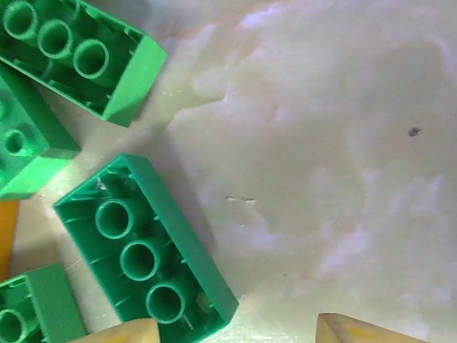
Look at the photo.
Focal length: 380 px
### What is the longest measurement of the green brick located at 154,269? In centimetres, please.
6.5 centimeters

### Width of the green brick located at 154,269 please. In centimetres, please.
3.5 centimeters

### Compute the depth of the green brick located at 154,269 in camera coordinates. In centimetres, please.
12.3 centimeters

### Let me know the depth of the green lego located at 88,56. In centimetres, please.
12.8 centimeters

